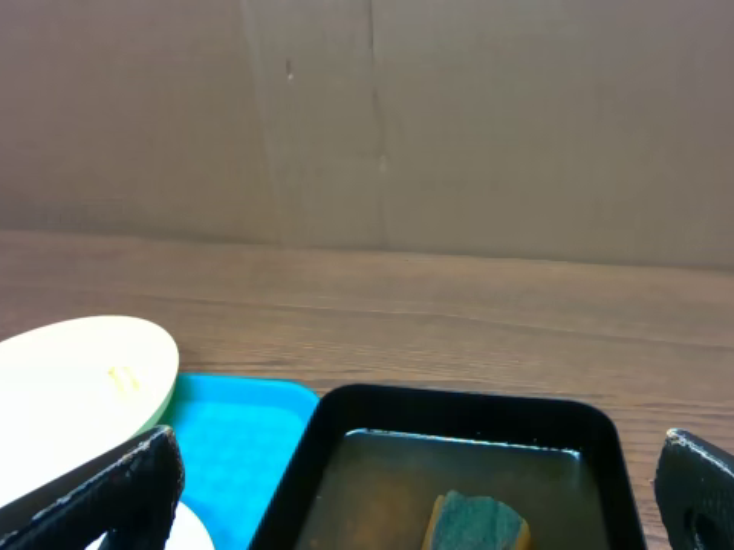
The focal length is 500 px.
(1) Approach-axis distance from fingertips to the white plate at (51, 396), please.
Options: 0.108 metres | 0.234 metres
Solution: 0.234 metres
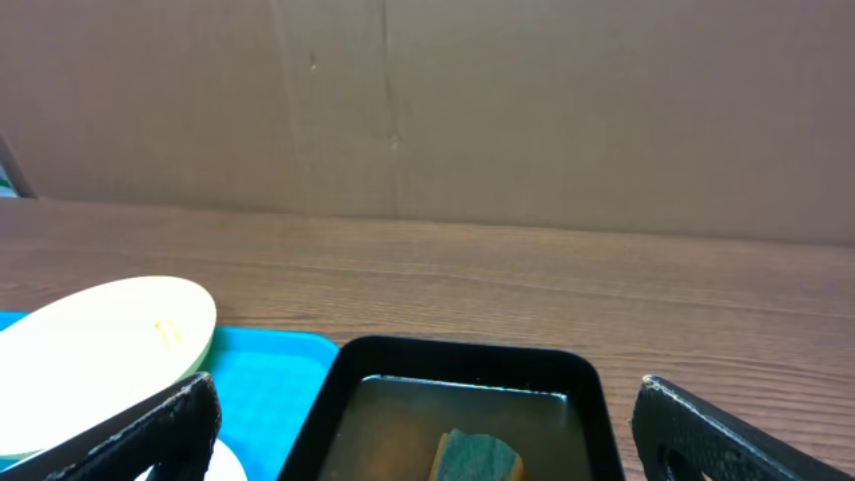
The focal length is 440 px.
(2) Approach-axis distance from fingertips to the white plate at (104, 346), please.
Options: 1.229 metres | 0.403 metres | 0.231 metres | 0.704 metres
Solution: 0.231 metres
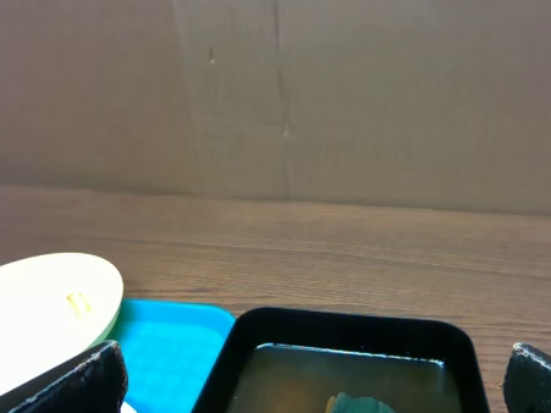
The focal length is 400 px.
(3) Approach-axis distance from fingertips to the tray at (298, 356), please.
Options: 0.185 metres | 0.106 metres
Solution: 0.185 metres
